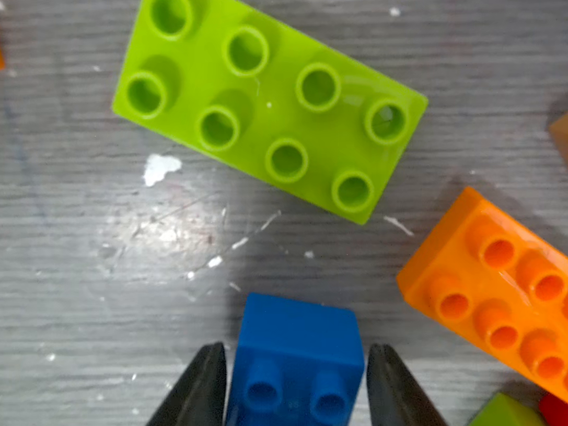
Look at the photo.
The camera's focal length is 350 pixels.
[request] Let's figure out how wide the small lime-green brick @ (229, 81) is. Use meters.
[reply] 0.030 m wide.
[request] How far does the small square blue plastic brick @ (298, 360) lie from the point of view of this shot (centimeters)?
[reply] Somewhere near 8.5 cm.
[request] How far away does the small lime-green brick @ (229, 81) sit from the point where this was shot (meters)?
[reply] It's roughly 0.074 m from the lens.
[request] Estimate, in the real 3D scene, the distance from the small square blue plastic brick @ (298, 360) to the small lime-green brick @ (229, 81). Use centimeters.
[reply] I'd say 6.3 cm.
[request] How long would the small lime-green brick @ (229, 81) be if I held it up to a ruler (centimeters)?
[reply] Roughly 6.1 cm at its longest.
